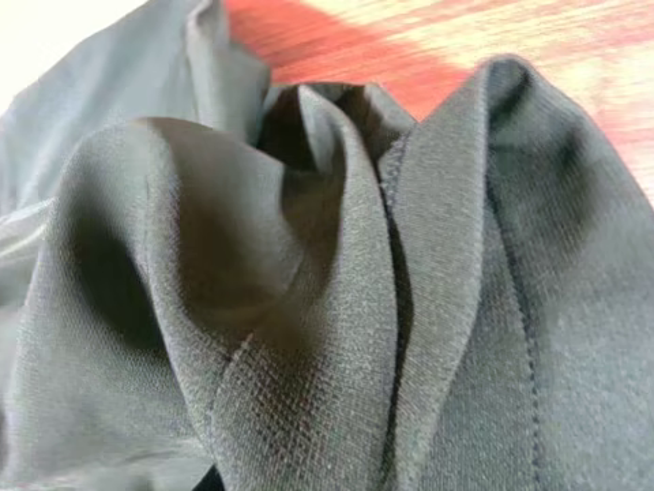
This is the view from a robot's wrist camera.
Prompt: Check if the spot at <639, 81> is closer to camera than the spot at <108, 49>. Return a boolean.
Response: true

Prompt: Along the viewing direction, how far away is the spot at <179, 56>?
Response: Its depth is about 34.7 cm.

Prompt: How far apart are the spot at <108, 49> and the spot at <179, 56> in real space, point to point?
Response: ~7.7 cm

